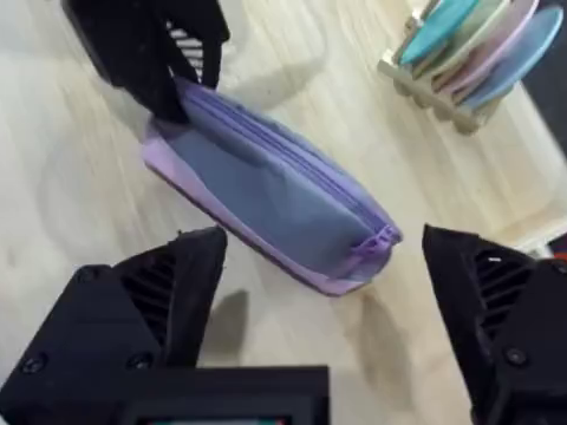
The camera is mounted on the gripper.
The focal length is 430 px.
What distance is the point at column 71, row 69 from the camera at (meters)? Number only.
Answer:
0.393
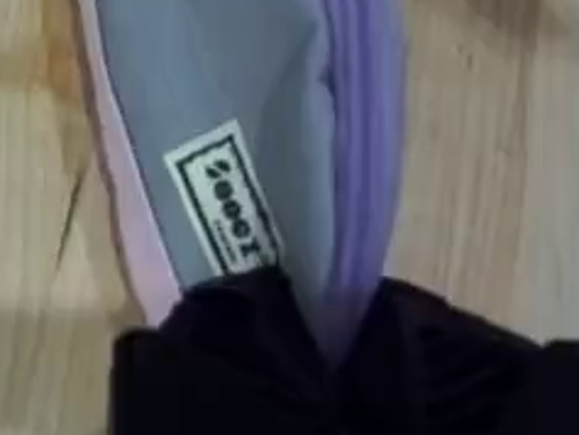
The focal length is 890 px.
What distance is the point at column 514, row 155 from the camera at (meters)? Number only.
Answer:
0.302
